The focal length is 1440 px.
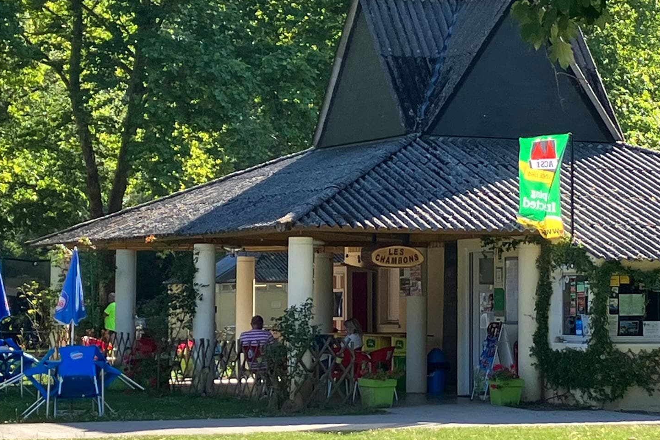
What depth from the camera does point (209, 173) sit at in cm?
4821

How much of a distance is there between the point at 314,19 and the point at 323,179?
47.4ft

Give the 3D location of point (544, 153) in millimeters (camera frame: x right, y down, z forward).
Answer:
(3256, -1020, 21680)

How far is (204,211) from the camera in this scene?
87.6 feet

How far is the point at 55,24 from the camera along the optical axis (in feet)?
132

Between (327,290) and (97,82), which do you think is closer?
(327,290)

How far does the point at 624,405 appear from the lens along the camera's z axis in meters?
22.8

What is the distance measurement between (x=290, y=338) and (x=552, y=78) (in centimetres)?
848

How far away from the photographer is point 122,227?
2877 cm

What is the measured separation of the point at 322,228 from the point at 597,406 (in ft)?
17.2

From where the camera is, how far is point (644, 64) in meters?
44.5

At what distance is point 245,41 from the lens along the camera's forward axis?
36.7 meters

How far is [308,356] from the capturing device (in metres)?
22.6

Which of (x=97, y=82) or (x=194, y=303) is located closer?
(x=194, y=303)

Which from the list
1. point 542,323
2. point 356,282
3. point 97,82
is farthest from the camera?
point 97,82

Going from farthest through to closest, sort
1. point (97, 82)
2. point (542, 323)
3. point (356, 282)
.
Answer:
point (97, 82) > point (356, 282) > point (542, 323)

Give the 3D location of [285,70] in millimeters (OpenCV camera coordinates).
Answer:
(-1123, -3770, 36460)

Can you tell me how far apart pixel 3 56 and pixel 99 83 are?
2.55 metres

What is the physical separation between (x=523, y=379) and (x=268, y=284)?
17.7 metres

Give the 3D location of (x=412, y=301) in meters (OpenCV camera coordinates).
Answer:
(1.47, 1.45, 25.58)

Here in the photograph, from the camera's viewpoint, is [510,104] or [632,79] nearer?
[510,104]

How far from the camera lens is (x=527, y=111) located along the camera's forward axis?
89.1ft

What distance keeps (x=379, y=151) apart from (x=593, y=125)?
4661 millimetres
